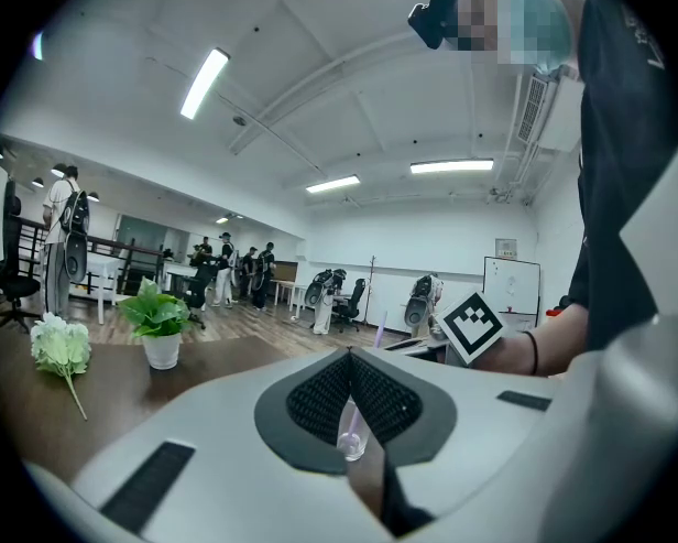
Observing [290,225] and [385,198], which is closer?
[385,198]

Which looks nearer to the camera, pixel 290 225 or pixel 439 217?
pixel 439 217

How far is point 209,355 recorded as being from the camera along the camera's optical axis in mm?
416

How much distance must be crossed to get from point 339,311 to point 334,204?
9.404 ft

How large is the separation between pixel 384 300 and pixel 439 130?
339.9 centimetres

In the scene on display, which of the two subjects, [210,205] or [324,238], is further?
[324,238]

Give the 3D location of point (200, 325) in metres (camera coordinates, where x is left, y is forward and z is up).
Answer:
(2.100, 2.073, -0.832)

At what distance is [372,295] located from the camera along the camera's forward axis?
12.487 feet

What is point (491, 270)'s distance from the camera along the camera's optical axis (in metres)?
2.182

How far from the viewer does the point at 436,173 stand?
2.631 metres

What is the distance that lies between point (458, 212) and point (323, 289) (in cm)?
322.9

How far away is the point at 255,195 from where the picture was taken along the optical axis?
139.40 inches

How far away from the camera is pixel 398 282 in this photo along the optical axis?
353.5 centimetres

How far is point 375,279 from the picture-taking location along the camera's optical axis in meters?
3.811

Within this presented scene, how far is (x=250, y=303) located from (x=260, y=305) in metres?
0.516

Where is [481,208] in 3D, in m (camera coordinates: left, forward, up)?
(-2.998, 2.697, 1.311)

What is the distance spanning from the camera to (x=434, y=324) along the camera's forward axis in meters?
0.219

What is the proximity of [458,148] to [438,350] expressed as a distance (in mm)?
3252

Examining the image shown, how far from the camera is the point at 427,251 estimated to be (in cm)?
324.9

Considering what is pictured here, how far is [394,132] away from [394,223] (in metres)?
1.952

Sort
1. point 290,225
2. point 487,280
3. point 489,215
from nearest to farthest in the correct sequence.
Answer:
point 487,280, point 489,215, point 290,225

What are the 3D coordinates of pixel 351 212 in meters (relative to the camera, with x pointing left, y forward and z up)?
(-0.335, 4.284, 1.598)

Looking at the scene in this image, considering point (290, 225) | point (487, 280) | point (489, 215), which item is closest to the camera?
point (487, 280)
